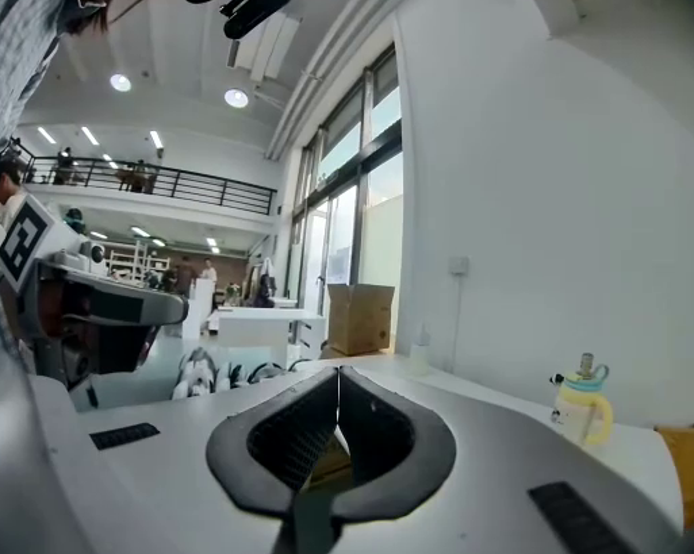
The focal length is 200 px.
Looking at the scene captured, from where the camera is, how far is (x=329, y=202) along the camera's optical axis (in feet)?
9.53

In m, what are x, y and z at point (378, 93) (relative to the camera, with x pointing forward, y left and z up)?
(2.265, -0.467, 2.581)

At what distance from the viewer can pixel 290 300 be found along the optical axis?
3537mm

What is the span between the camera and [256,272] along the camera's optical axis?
389.9 centimetres

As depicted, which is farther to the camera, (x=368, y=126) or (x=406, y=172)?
(x=368, y=126)

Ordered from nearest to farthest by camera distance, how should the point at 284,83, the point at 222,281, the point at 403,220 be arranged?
the point at 403,220 < the point at 284,83 < the point at 222,281

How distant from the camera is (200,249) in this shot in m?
4.61

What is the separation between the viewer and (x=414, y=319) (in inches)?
43.97

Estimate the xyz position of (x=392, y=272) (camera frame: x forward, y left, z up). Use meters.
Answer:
(1.765, -0.403, 0.040)

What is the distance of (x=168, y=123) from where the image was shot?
3.20m

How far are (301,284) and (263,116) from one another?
4420mm

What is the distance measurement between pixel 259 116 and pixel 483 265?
5.86 meters

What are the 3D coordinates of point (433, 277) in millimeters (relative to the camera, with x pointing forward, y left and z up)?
(1041, -458, -6)

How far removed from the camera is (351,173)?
2347 mm

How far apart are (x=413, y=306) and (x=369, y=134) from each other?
2183mm

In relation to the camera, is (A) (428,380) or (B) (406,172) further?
(B) (406,172)

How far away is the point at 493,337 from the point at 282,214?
14.423 feet

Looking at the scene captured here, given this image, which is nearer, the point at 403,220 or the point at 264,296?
the point at 403,220

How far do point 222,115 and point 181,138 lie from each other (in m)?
1.18

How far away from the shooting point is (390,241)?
72.28 inches

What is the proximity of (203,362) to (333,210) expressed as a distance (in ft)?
7.78

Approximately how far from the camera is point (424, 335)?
80.0cm

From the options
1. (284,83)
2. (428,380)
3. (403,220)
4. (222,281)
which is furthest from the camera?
(222,281)
